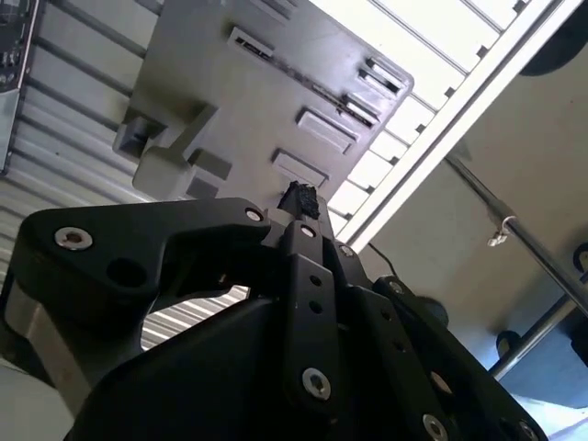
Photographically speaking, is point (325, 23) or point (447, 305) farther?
point (447, 305)

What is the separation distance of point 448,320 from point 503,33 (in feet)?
5.043

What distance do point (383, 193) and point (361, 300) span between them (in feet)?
1.025

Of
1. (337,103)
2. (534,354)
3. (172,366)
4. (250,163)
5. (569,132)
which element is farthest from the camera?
(534,354)

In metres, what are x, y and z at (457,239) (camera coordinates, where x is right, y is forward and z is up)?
(0.629, 1.387, -0.075)

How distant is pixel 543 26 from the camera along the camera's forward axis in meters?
0.302

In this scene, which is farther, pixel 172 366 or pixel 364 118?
pixel 364 118

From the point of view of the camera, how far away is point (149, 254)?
0.075 m

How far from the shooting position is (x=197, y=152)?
1.155ft

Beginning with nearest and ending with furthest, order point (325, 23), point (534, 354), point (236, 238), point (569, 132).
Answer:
1. point (236, 238)
2. point (325, 23)
3. point (569, 132)
4. point (534, 354)

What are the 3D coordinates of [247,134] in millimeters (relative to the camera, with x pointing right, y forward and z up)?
(-44, 350, 82)

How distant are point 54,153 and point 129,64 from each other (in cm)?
12.9

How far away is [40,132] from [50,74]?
0.061 m

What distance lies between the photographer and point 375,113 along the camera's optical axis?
0.335m

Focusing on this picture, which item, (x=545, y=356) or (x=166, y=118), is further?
(x=545, y=356)

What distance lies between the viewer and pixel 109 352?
0.213 ft

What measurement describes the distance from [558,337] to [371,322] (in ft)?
5.498

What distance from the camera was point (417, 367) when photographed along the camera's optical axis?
0.254 ft

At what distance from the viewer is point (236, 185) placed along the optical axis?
379mm

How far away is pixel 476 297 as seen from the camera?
155.0 cm

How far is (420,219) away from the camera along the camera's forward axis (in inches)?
52.67

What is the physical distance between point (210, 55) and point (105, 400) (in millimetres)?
315

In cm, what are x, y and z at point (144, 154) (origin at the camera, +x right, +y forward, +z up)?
(-9.0, 21.9, 3.9)
